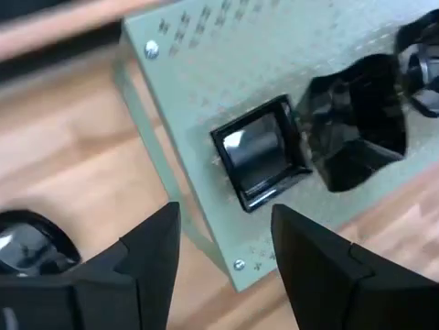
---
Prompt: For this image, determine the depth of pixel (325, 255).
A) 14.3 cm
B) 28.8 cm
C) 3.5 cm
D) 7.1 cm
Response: D

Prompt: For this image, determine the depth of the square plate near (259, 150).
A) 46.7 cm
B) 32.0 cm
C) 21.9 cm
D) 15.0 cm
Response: C

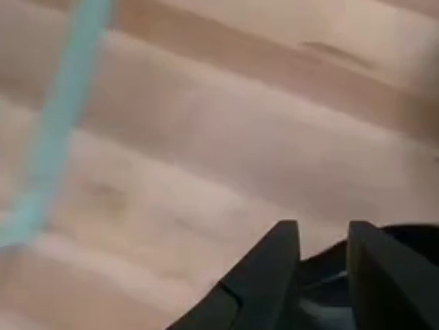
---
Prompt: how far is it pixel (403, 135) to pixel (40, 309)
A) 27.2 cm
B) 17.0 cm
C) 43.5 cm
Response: B

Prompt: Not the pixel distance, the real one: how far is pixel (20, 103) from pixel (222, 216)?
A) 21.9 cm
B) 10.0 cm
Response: B

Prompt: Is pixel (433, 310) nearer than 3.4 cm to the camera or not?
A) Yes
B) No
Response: B

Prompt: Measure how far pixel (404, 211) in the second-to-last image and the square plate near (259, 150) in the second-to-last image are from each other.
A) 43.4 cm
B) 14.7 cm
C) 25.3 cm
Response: A

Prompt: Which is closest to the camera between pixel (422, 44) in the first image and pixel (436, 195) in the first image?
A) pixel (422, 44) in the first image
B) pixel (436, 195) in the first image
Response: A

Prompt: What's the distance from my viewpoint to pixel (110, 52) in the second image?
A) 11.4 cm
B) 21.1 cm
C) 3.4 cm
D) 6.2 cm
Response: B

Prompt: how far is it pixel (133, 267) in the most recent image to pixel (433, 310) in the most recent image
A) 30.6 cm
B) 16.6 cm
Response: B

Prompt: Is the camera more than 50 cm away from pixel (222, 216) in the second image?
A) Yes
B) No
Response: B

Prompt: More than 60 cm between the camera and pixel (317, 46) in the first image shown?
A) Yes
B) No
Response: B

